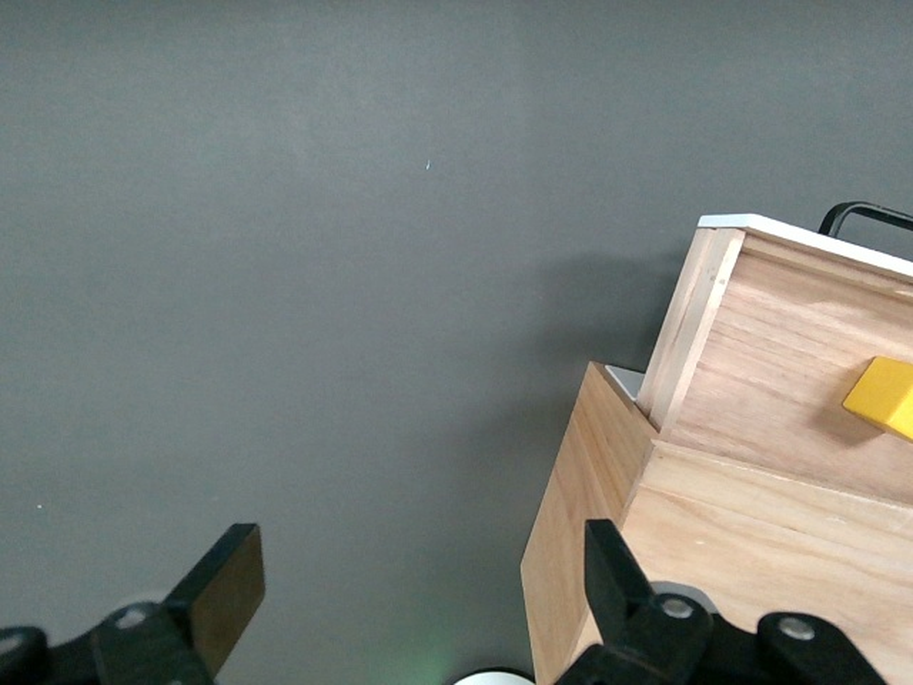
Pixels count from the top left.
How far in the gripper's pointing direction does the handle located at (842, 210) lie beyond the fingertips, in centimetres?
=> Looks like 23.4 centimetres.
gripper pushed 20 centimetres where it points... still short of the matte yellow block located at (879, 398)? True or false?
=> true
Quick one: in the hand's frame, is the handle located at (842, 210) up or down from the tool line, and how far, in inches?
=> It's 5.5 inches up in the gripper's frame.
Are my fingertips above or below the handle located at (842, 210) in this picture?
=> The fingertips appear below the handle located at (842, 210) in the picture.
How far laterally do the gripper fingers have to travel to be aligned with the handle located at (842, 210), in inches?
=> It comes to 10.9 inches to the right.
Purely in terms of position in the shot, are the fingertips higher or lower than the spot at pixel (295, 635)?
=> The fingertips are higher in the shot.
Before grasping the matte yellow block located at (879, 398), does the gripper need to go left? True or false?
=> false
